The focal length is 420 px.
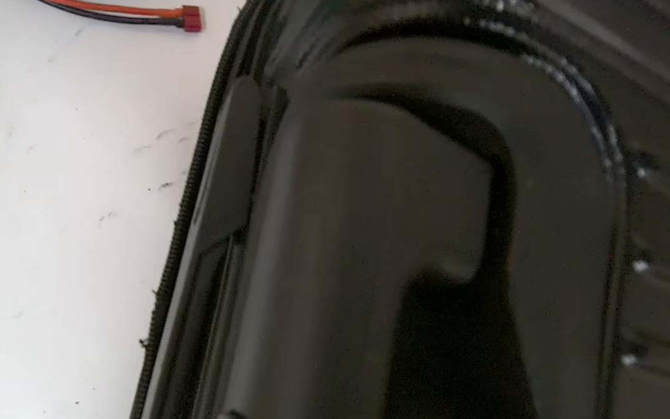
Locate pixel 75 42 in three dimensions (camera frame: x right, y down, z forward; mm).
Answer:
(-152, -91, 241)

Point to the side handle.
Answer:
[361, 284]

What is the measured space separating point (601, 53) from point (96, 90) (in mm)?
245

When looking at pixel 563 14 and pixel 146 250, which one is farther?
pixel 146 250

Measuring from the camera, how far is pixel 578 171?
0.091 metres

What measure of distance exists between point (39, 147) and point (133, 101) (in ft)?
0.192

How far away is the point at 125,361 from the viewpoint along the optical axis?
0.735 ft

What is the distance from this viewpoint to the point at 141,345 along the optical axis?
0.755 ft

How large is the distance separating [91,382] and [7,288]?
0.218 feet

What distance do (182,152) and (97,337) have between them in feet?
0.382

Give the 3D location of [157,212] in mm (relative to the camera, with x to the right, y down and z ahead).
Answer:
(-109, 2, 247)

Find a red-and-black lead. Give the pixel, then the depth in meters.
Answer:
[95, 7], 0.244 meters

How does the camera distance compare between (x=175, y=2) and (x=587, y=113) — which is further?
(x=175, y=2)

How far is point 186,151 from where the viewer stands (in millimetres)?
262

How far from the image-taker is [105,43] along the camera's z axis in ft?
0.816

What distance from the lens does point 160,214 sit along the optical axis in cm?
24.8

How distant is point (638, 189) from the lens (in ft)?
0.329

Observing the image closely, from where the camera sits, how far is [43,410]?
200mm

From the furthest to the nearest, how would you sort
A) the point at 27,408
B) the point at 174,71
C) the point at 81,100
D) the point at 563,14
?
the point at 174,71 > the point at 81,100 > the point at 27,408 > the point at 563,14
